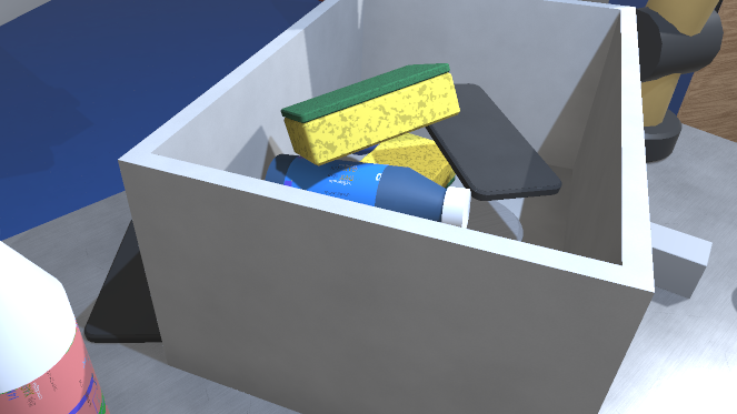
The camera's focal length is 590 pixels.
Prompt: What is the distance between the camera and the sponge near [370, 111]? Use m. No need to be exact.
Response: 0.38

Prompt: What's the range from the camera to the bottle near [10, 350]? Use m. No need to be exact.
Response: 0.24

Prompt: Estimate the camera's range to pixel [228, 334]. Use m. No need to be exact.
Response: 0.36

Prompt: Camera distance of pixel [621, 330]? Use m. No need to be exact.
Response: 0.26

